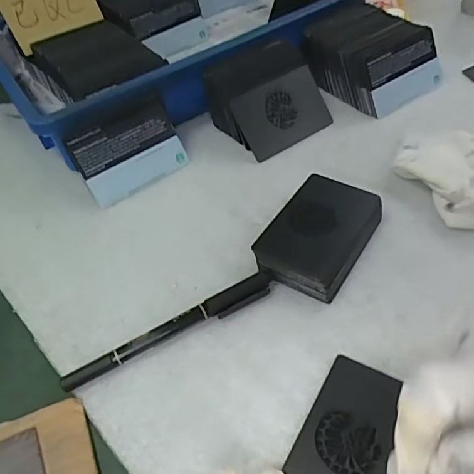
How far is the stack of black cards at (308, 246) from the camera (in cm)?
31.0
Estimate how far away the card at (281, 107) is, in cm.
39.2
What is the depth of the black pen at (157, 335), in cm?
27.6
